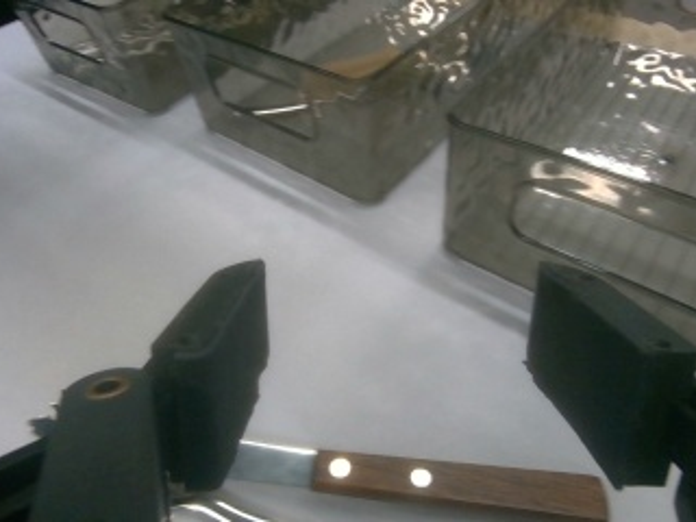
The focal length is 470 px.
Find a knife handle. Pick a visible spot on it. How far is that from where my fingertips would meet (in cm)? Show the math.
Where the fingertips would meet: at (393, 289), depth ≈ 11.2 cm
Knife handle: at (553, 494), depth ≈ 15.3 cm
Ahead = object depth − fingertip depth = 15.3 − 11.2 = 4.1 cm
Right of the fingertips ≈ 5.6 cm
Down from the fingertips ≈ 7.0 cm
Straight-line distance = √(ahead² + right² + down²) = √(4.1² + 5.6² + 7.0²) = 9.9 cm
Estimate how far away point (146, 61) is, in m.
0.319
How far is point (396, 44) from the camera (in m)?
0.384
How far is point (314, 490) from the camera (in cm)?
16.0
